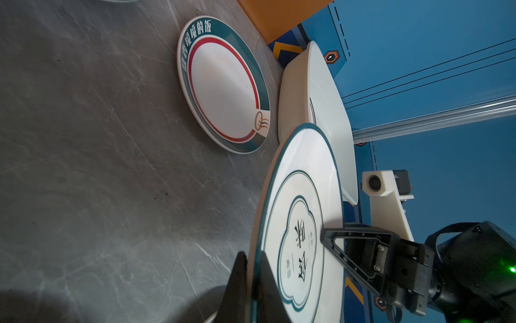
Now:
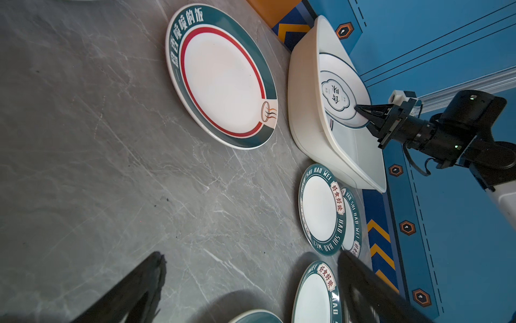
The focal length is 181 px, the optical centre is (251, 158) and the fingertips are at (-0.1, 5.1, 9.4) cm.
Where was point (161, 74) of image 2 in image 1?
[169, 76]
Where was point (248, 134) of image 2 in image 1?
[242, 140]
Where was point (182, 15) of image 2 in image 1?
[194, 24]
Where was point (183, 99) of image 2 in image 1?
[188, 100]
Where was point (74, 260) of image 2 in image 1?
[78, 242]
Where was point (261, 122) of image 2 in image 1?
[254, 130]
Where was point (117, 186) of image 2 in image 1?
[122, 176]
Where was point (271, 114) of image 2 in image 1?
[263, 124]
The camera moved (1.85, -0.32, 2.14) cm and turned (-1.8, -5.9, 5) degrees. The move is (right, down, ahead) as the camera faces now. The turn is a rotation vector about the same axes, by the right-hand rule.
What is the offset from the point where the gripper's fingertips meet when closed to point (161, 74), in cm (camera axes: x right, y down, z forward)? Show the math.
In image 1: (169, 76)
Lens distortion: small
With the camera's turn undone = (169, 76) rotated by (1.8, 5.9, -5) degrees = (183, 79)
Parallax in x = 183 − 161 = 22 px
Pixels from centre = 183 − 251 = -68 px
Depth = (focal length × move right − pixels from centre × move ahead) / parallax = (181 × 1.85 − (-68) × 2.14) / 22 = (334.85 − (-145.52)) / 22 = 480.37 / 22 = 21.8 cm
Right of the camera ≈ -10.9 cm
Down from the camera ≈ -9.5 cm
From the fingertips = (right, down, depth) − fingertips = (-10.9, -9.5, 21.8) − (-0.1, 5.1, 9.4) = (-10.8, -14.6, 12.4) cm
Is that point where the fingertips would close? no
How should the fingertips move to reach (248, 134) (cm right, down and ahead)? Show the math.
In image 1: (242, 140)
Lens distortion: small
With the camera's turn undone = (242, 140) rotated by (1.8, 5.9, -5) degrees = (259, 134)
Parallax in x = 259 − 248 = 11 px
Pixels from centre = 259 − 251 = 8 px
Depth = (focal length × move right − pixels from centre × move ahead) / parallax = (181 × 1.85 − 8 × 2.14) / 11 = (334.85 − 17.12) / 11 = 317.73 / 11 = 28.9 cm
Right of the camera ≈ -0.6 cm
Down from the camera ≈ -3.6 cm
From the fingertips = (right, down, depth) − fingertips = (-0.6, -3.6, 28.9) − (-0.1, 5.1, 9.4) = (-0.5, -8.7, 19.5) cm
Is that point where the fingertips would close? no
